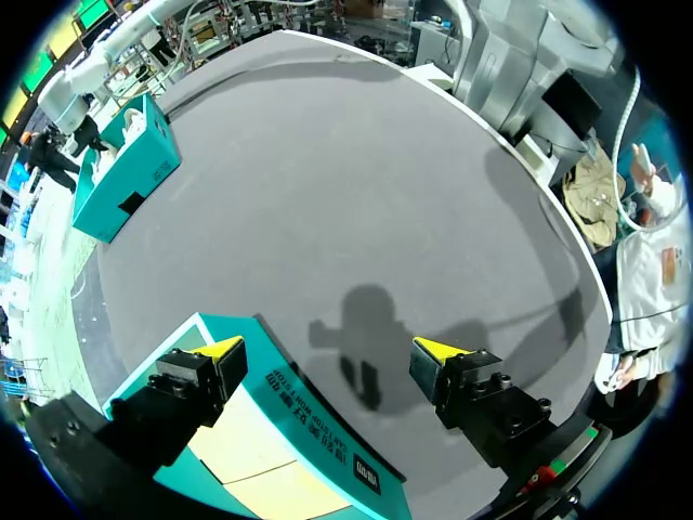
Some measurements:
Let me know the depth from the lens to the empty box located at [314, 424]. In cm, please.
20.9 cm.
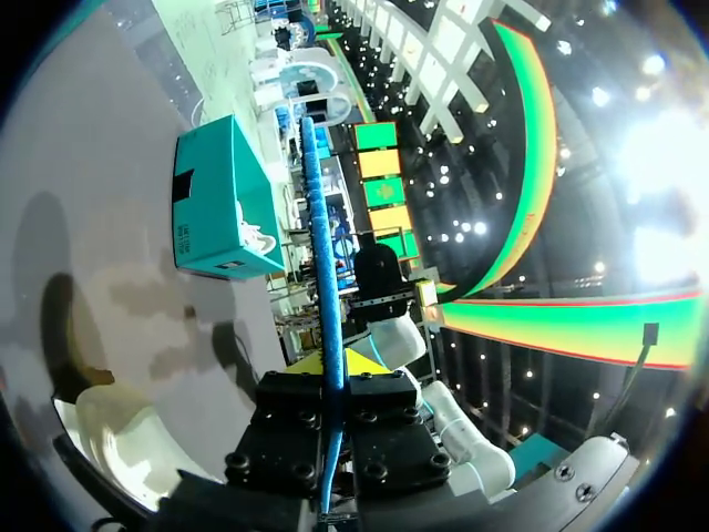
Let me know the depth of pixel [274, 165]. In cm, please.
499.9 cm.
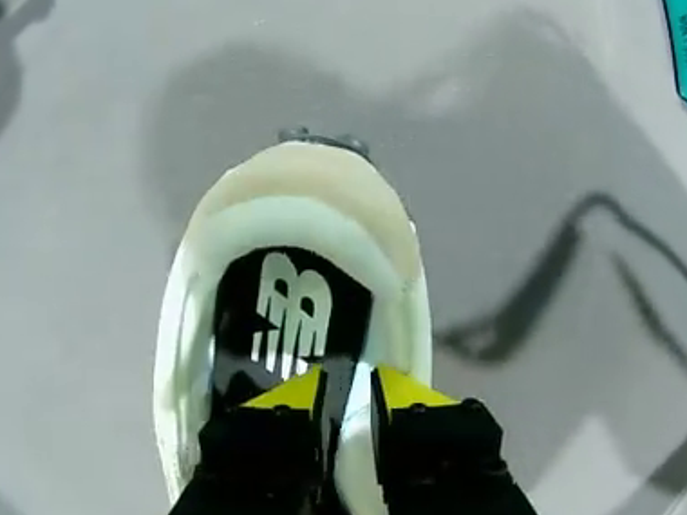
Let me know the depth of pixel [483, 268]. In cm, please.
18.9 cm.
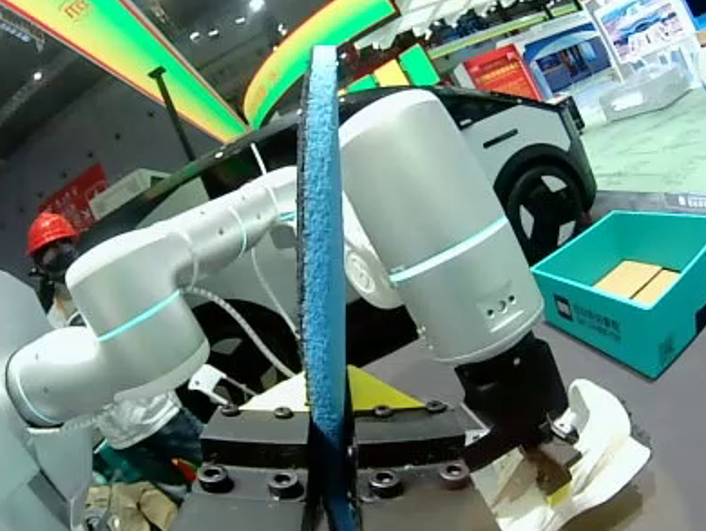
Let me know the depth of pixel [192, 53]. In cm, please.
589.2 cm.
